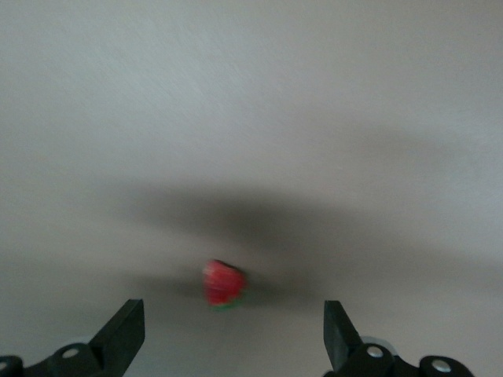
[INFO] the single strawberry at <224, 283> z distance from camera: 24 cm
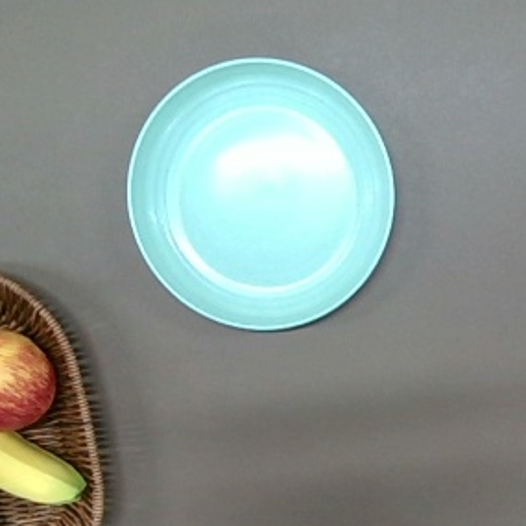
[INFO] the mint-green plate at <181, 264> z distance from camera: 55 cm
